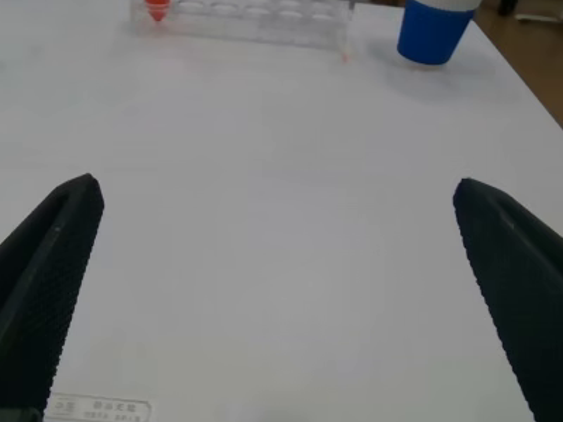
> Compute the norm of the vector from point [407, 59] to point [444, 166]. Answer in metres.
approx 0.191 m
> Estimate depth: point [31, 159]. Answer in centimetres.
Roughly 32.6 cm from the viewpoint.
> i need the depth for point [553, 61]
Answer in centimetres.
Roughly 244.5 cm.
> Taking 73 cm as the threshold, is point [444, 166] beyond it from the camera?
No.
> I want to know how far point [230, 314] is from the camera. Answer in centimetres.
About 25.8 cm from the camera.
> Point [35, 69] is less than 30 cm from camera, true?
No.
